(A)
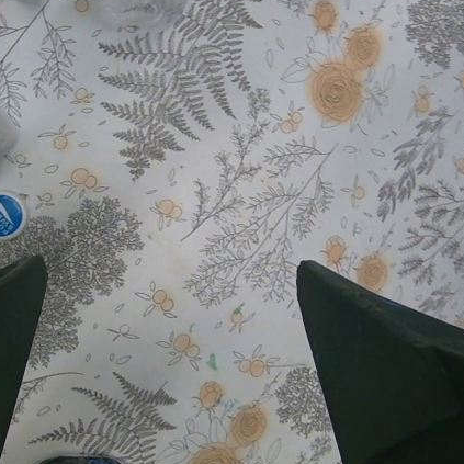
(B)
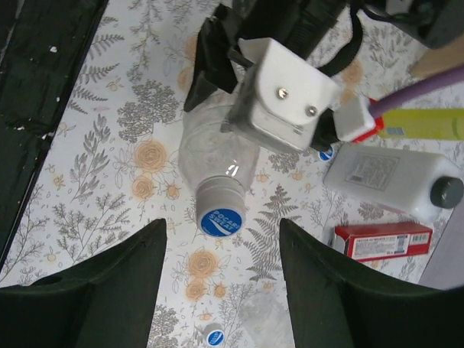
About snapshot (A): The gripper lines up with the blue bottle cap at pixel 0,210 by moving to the left.
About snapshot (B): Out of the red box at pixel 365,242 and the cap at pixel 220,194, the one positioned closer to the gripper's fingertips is the cap.
